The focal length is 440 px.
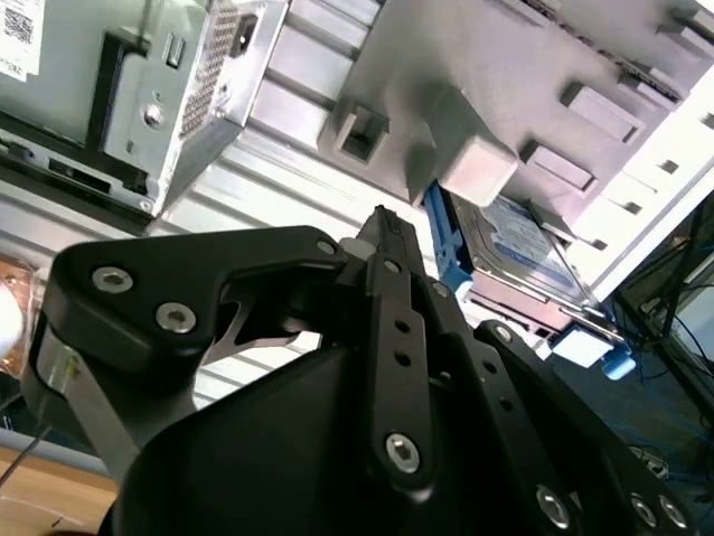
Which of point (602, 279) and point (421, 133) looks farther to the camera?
point (602, 279)

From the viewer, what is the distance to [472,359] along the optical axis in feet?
0.31

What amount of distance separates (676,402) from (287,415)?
200.7 centimetres

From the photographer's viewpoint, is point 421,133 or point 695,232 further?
point 695,232

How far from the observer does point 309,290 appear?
4.28 inches

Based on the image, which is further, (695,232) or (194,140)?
(695,232)

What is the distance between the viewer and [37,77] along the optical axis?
0.18 m

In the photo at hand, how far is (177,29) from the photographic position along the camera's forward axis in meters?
0.15

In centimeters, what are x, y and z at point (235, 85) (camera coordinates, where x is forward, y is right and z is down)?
(31.2, -8.6, -13.0)

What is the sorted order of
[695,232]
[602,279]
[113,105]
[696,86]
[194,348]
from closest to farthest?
[194,348] < [113,105] < [696,86] < [602,279] < [695,232]

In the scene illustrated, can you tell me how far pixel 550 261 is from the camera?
27.7cm

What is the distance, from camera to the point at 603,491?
0.08 m

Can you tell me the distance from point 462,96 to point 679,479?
2273mm

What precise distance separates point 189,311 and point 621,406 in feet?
6.32

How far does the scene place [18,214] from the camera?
390 mm

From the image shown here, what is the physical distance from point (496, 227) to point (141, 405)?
0.808 feet

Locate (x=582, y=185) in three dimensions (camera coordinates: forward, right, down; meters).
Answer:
(0.340, 0.174, -0.064)

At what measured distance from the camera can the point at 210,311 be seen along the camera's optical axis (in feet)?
0.26

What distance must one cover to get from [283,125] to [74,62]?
179 mm

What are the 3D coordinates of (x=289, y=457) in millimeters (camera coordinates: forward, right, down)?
(64, -10, 27)

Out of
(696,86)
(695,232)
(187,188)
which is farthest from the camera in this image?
(695,232)

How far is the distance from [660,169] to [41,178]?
1.348 ft

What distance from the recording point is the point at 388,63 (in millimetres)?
309
